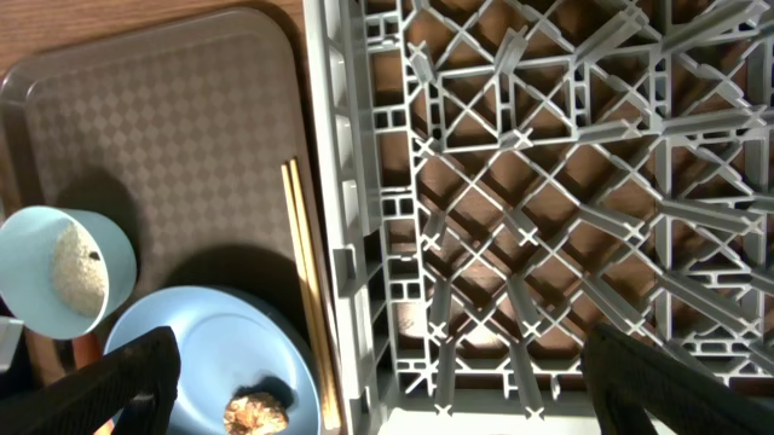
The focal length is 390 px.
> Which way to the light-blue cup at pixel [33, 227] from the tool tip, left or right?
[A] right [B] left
B
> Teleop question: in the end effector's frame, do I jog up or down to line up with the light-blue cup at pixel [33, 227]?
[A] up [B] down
B
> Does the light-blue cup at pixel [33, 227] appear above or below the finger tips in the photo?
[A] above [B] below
A
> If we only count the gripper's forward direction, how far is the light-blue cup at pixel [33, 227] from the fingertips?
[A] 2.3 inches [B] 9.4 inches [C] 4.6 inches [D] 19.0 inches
B
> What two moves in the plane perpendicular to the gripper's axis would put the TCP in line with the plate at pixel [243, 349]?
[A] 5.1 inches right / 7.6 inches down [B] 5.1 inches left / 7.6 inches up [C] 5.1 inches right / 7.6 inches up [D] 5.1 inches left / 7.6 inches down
D
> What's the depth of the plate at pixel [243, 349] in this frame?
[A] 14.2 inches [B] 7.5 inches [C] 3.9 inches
A
